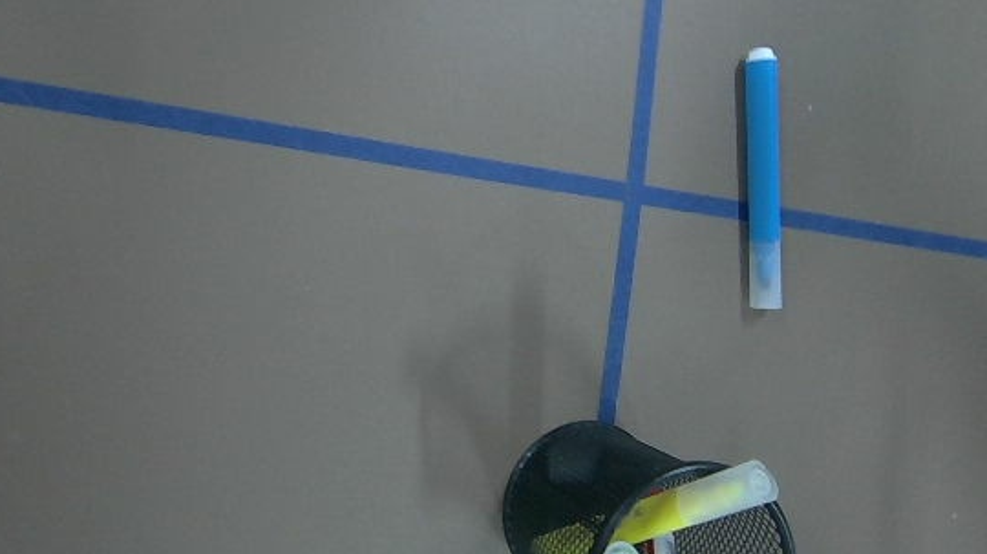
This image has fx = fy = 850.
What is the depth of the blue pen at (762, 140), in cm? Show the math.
True size ≈ 13.1 cm
Edge pixels: (761, 48), (766, 307)
Apparent size = sqrt((766 - 761)^2 + (307 - 48)^2) = 259 px
Depth = focal length * true size / apparent size = 850 * 13.1 / 259 = 43.0 cm
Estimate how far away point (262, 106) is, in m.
0.368
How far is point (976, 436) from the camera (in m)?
0.482
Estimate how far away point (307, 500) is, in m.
0.371
